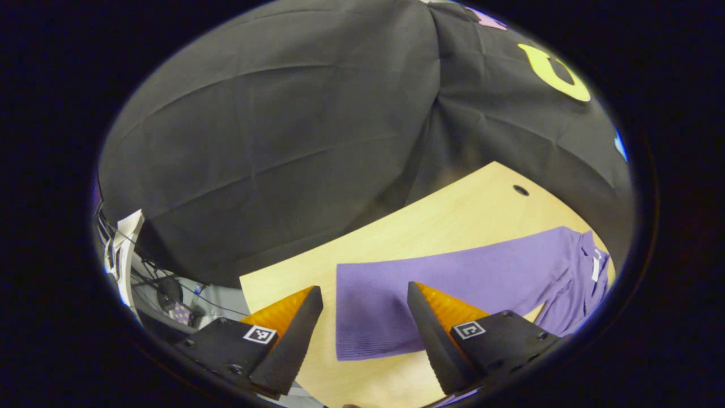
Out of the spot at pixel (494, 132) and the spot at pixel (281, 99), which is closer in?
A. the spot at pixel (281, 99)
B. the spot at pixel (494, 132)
A

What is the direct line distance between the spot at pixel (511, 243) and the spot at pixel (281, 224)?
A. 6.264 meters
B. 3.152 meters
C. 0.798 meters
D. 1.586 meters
C

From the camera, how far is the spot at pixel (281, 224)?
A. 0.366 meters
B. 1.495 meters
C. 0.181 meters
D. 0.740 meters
D

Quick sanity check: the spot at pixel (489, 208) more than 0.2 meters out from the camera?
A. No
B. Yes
B

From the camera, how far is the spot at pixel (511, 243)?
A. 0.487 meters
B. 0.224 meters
B

